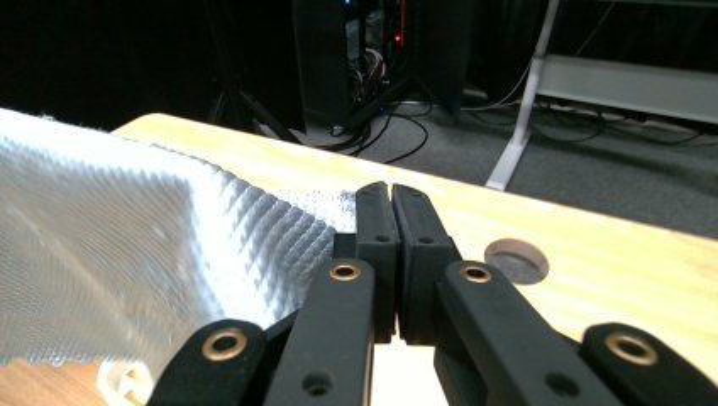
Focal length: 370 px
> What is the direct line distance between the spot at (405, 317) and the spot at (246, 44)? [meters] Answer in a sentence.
As the crow flies, the spot at (405, 317) to the spot at (246, 44) is 1.509 m.
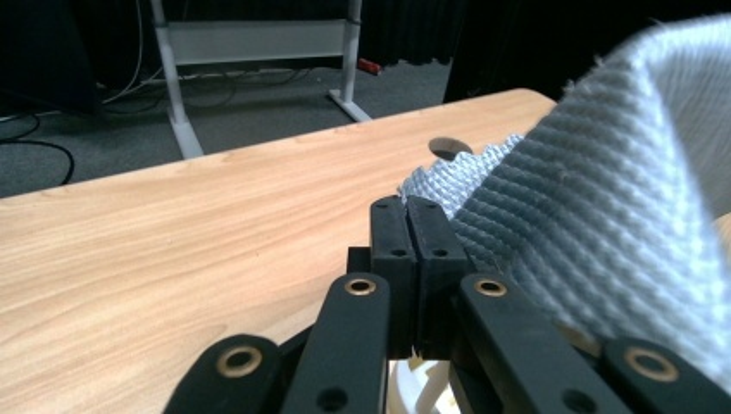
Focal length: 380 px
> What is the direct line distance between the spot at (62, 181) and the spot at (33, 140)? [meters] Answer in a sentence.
As the crow flies, the spot at (62, 181) to the spot at (33, 140) is 0.287 m.
